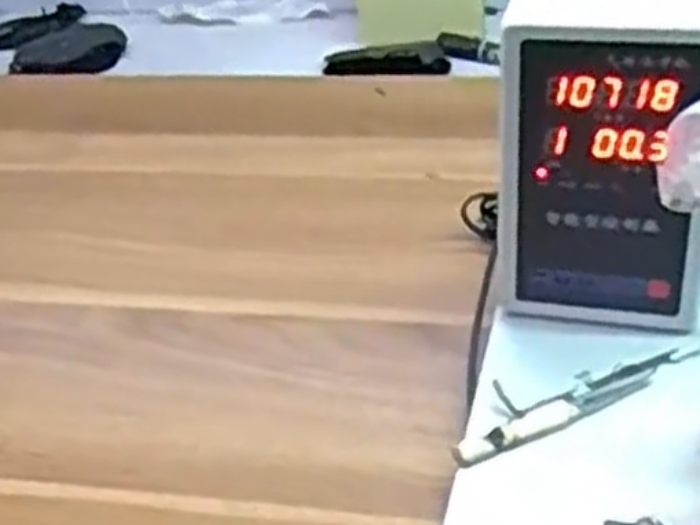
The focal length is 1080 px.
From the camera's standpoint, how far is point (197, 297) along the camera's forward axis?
69.9 centimetres

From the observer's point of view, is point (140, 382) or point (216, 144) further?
point (216, 144)

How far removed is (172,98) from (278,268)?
0.997 ft

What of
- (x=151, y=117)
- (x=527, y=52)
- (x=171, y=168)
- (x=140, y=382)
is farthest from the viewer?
(x=151, y=117)

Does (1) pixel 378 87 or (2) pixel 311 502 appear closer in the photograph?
(2) pixel 311 502

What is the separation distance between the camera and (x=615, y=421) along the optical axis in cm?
54.1

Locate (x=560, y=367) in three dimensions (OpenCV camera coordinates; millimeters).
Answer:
(112, 56, 577)

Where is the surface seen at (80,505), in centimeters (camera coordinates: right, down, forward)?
(-13.9, 12.6, 55.1)

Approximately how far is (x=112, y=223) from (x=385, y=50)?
1.234 ft

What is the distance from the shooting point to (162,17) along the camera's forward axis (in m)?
1.186

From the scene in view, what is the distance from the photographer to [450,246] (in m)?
0.744

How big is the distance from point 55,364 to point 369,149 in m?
0.309

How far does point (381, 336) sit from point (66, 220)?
0.872 feet

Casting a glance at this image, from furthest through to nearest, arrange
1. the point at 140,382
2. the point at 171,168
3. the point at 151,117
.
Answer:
the point at 151,117
the point at 171,168
the point at 140,382

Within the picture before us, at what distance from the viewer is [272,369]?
0.636m

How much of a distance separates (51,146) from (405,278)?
0.317m

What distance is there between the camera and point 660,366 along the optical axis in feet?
1.891

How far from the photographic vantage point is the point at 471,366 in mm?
599

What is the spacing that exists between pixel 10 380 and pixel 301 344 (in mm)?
175

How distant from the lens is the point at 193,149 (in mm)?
845

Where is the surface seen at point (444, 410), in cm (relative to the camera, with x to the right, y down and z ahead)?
(5.2, 8.1, 59.2)

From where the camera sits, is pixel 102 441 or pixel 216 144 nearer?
pixel 102 441

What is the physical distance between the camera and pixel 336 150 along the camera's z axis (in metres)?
0.834
